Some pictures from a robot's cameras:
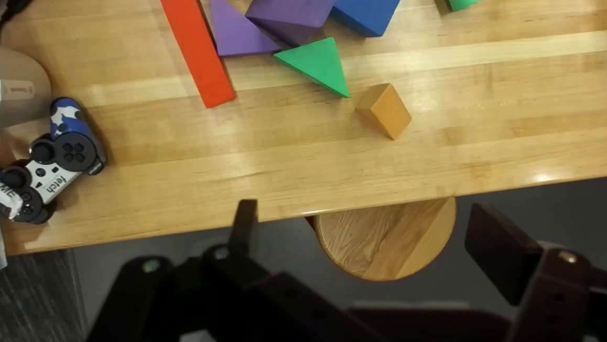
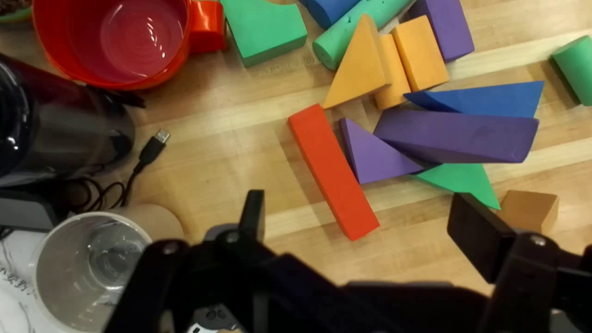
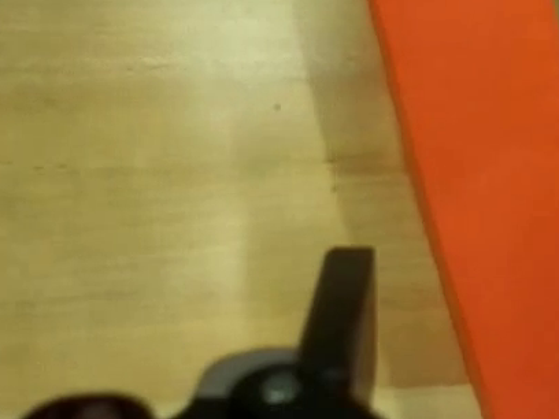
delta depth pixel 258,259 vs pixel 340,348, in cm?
12.3
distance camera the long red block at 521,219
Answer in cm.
20.7
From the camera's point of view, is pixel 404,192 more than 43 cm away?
no
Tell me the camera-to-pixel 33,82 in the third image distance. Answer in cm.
25.2
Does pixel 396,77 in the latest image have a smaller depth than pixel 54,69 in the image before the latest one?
yes
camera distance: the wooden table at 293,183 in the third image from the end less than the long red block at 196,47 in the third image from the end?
no
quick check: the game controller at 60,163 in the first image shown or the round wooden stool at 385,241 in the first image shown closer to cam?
game controller
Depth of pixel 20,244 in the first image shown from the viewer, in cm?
48.6
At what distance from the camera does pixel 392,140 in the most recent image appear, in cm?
24.5
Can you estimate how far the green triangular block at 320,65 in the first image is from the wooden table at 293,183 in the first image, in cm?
16.0
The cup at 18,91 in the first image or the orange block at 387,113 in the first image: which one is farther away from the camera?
orange block
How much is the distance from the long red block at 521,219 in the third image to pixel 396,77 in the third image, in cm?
4.0
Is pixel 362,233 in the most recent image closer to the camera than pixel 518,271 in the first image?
no
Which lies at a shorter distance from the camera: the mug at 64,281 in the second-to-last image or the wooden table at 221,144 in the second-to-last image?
mug
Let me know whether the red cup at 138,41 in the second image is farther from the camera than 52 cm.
no
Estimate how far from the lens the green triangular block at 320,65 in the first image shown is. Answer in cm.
45.5
